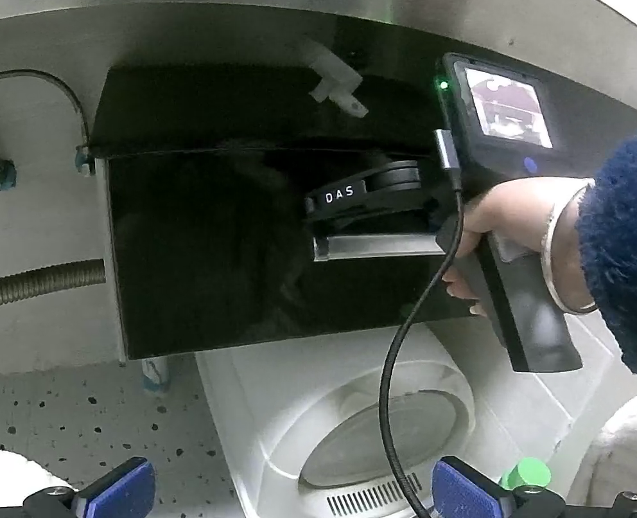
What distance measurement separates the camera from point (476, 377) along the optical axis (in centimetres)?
63.4

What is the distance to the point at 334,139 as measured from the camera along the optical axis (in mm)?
371

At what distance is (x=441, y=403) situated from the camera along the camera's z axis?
1.807 feet

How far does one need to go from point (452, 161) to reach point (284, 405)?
14.28 inches

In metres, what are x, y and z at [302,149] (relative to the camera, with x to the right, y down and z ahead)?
(-0.011, -0.084, 0.360)

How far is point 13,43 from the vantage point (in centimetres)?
57.8

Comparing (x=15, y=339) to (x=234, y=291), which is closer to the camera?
(x=234, y=291)

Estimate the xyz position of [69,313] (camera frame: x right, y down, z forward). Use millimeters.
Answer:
(-477, 89, 823)

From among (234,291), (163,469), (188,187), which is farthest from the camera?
(163,469)

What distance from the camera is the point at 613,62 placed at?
319 mm

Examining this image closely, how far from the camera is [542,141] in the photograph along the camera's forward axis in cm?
24.4

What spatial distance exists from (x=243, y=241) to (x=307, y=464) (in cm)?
29.8

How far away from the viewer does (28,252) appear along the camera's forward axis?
2.422ft

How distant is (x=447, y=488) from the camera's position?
0.116 metres

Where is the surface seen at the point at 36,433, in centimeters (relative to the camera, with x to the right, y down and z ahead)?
(-51.7, 29.7, 71.8)

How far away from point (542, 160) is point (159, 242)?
271 mm

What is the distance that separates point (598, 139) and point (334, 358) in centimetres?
38.4

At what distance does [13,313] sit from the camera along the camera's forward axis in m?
0.772

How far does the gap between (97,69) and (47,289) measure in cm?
35.3

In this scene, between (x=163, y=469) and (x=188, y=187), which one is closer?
(x=188, y=187)

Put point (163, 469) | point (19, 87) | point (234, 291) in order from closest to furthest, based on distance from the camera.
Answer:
point (234, 291)
point (19, 87)
point (163, 469)

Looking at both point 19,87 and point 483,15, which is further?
point 19,87

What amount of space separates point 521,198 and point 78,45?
2.280ft
